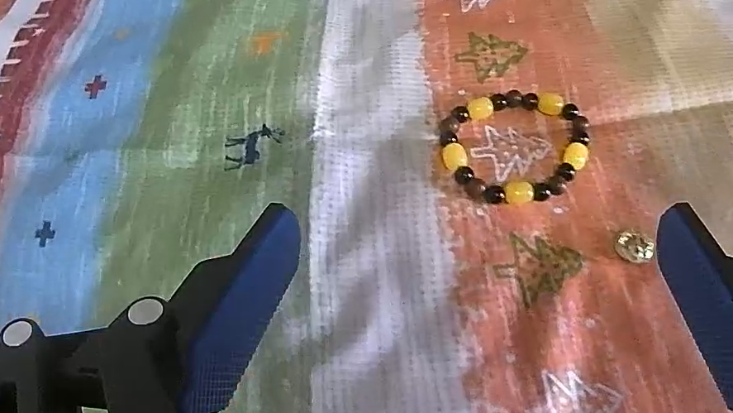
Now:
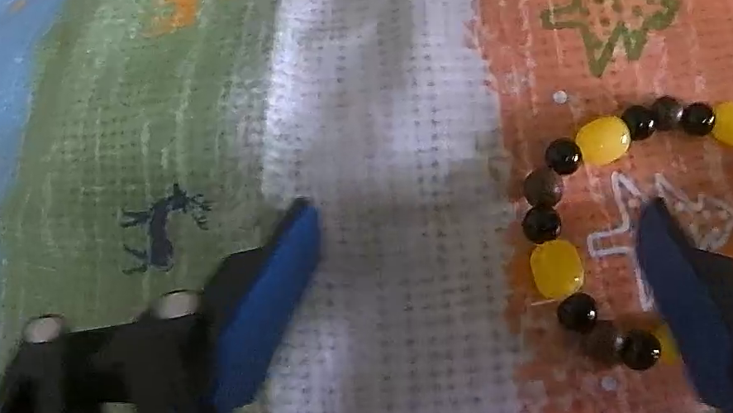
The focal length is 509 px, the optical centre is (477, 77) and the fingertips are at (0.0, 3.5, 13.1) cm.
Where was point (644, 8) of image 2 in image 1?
[507, 53]
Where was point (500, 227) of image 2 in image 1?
[430, 144]
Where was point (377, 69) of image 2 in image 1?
[372, 77]
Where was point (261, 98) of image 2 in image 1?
[315, 85]
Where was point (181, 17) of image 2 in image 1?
[262, 48]
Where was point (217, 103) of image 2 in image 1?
[290, 87]
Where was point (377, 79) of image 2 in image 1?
[372, 82]
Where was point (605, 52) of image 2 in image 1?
[485, 72]
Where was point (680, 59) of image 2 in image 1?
[524, 76]
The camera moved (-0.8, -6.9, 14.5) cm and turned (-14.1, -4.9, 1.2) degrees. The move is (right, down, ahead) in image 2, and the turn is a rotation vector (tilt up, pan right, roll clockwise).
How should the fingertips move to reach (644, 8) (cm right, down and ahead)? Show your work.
In image 1: (507, 53)
Lens distortion: too large to triangulate
Depth ≈ 15.2 cm
Right of the camera ≈ 5.2 cm
Down from the camera ≈ -2.1 cm
From the fingertips = (right, down, depth) - fingertips = (5.2, -2.1, 15.2) - (0.0, 3.5, 13.1) = (5.2, -5.6, 2.1) cm
Between the fingers? no
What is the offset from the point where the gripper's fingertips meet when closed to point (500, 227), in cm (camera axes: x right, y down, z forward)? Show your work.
In image 1: (430, 144)
Lens distortion: small
Without the rotation = (430, 144) rotated by (14.1, 4.9, -1.2) degrees = (474, 19)
Disparity in y = 19 - 227 = -208 px
Pixels from centre = 19 - 77 = -58 px
Depth = (focal length * move down - pixels from centre * move ahead) / disparity = (509 * (-6.9) - (-58) * 14.5) / (-208) = (-3512.1 - (-841)) / (-208) = -2671.1 / (-208) = 12.8 cm
Right of the camera = (x - centre x) * depth / focal length = (500 - 477) * 12.8 / 509 = 0.6 cm
Down from the camera = (y - centre y) * depth / focal length = (227 - 77) * 12.8 / 509 = 3.8 cm
From the fingertips = (right, down, depth) - fingertips = (0.6, 3.8, 12.8) - (0.0, 3.5, 13.1) = (0.6, 0.3, -0.3) cm
Between the fingers? yes
